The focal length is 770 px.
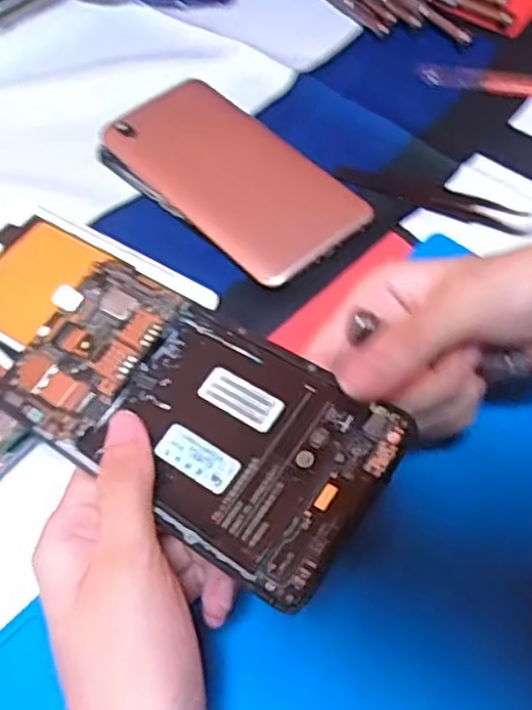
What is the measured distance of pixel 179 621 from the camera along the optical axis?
0.757ft

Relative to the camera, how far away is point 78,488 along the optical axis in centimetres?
26.6

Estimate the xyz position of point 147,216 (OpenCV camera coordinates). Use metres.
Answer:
(-0.063, -0.074, 0.414)

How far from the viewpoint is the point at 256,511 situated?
0.813 ft

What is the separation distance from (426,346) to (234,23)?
340mm

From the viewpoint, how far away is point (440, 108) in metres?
0.447

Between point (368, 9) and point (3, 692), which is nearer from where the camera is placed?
point (3, 692)

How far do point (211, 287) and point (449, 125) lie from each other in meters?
0.177

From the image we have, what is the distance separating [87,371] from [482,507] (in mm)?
165

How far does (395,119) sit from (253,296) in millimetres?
151

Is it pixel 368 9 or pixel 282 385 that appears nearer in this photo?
pixel 282 385

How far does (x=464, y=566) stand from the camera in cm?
29.6

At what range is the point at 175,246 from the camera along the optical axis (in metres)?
0.396

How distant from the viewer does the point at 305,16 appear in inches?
20.29

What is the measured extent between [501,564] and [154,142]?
28.7cm

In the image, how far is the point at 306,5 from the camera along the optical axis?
524 mm

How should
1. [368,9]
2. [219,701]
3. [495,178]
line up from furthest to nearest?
[368,9]
[495,178]
[219,701]

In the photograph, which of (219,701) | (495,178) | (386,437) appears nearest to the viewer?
(386,437)

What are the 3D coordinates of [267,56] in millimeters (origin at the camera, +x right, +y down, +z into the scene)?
(1, -187, 482)

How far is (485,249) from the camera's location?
400 mm

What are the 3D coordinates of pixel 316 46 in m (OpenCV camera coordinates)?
(0.033, -0.198, 0.493)

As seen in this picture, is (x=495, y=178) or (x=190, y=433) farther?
(x=495, y=178)

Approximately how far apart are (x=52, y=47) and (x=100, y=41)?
0.031 meters
